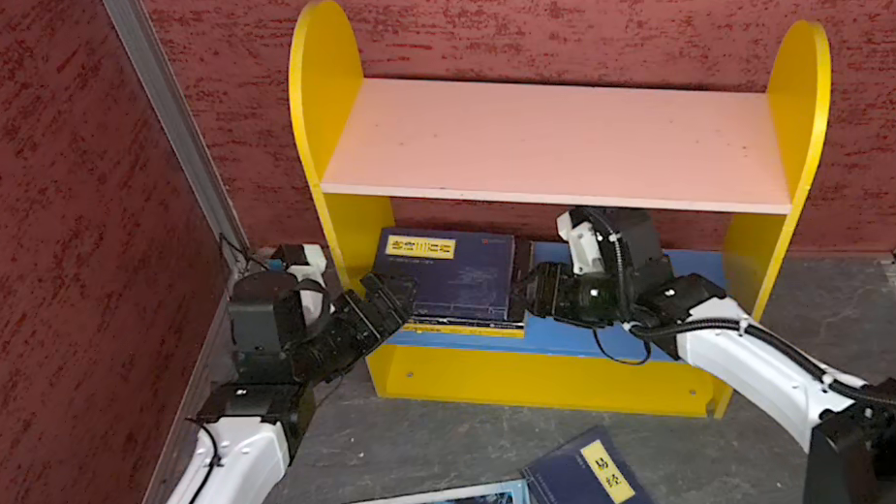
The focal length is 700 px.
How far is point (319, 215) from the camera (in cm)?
77.6
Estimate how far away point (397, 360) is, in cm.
108.4
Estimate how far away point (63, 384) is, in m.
0.817
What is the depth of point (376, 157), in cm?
77.4
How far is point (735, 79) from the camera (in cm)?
101.9
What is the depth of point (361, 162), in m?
0.769
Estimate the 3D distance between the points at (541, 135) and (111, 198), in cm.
58.2
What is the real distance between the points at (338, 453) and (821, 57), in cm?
77.6
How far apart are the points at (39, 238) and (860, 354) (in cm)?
113.1
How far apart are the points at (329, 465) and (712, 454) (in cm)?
54.3
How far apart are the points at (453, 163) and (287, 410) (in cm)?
32.0
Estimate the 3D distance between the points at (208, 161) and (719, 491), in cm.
93.7
